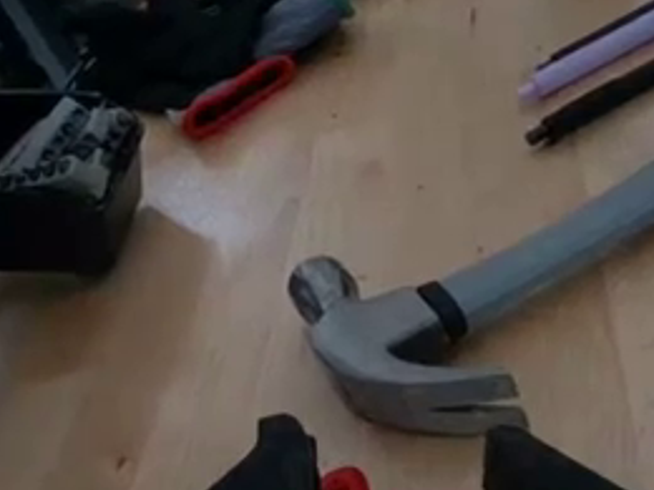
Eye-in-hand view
how far is it the spot at <335, 456> to the spot at <436, 418>
[A] 7.3 centimetres
[B] 3.8 centimetres
B
Range to the spot at <96, 393>?
[A] 19.7 centimetres
[B] 34.6 centimetres
B
Measure how far the spot at <134, 446> and the spot at <255, 252> are from each other.
[A] 11.3 centimetres
[B] 7.6 centimetres
[C] 24.9 centimetres
[D] 16.7 centimetres
A
